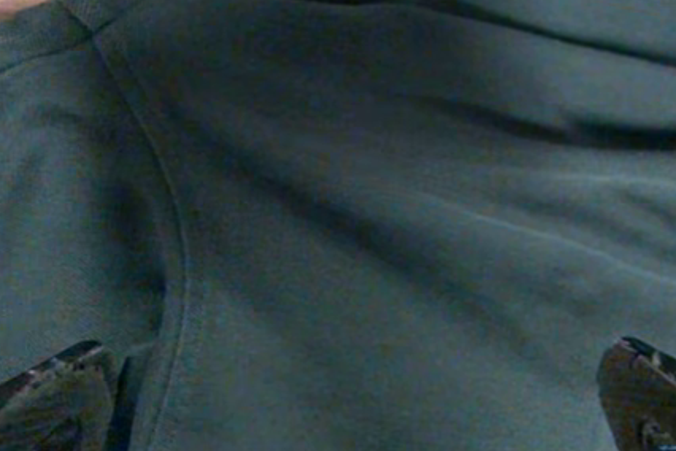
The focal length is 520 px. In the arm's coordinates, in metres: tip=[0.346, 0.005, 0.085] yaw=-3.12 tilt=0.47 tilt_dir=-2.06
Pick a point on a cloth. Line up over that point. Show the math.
Cloth: pixel (372, 199)
Where the gripper would land: (292, 264)
Error right in the image ≈ 0.030 m
Error up in the image ≈ 0.023 m
Image right, in the arm's axes = (cos(yaw), sin(yaw)) = (cos(-3.12), sin(-3.12)) = (-1.000, -0.022)
Image up, in the arm's axes = (-sin(yaw), cos(yaw)) = (0.022, -1.000)
Move = error right * image right + error up * image up = 0.030 * (-1.000, -0.022) + 0.023 * (0.022, -1.000) = (-0.029, -0.024) m
Goal = tip + move = (0.346, 0.005) + (-0.029, -0.024) = (0.317, -0.019) m
Length of the move = sqrt((-0.029)^2 + (-0.024)^2) = 0.038 m
Lined up before moving (within 0.02 m)? 0.038 >= 0.02, so no
